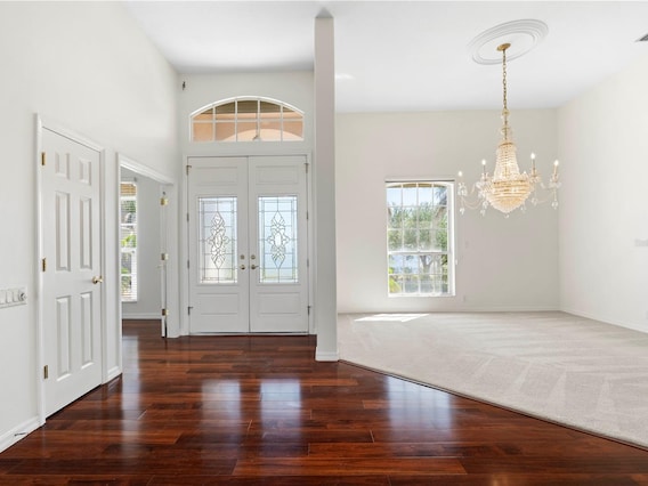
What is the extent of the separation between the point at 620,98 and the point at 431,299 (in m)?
4.08

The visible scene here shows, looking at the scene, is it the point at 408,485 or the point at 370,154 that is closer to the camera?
the point at 408,485

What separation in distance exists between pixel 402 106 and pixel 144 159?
14.9ft

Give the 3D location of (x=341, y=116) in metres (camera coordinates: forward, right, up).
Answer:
(7.43, 0.32, 2.30)

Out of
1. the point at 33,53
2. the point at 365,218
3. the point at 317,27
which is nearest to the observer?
the point at 33,53

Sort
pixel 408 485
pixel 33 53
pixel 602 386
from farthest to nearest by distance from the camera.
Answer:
pixel 602 386, pixel 33 53, pixel 408 485

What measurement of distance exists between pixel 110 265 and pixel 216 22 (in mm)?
2832

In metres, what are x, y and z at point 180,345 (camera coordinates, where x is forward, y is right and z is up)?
(5.04, -1.80, -1.28)

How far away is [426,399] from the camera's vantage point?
3185mm

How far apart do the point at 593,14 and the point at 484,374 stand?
3983mm

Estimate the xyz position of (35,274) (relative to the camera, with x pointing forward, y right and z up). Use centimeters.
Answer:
(270, -196, -21)

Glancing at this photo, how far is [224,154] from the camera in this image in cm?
560

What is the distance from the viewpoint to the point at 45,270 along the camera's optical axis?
2.81 metres

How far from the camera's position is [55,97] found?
9.71 feet

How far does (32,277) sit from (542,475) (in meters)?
3.31

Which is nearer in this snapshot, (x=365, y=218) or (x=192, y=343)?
(x=192, y=343)

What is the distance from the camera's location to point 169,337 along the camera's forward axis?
5.47m

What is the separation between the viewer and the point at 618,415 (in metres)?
2.88

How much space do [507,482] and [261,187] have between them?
439 centimetres

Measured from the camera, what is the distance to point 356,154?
7.39 meters

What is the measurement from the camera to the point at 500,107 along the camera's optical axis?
7.26 m

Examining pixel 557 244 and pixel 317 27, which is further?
pixel 557 244

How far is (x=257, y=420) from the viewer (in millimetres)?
2798
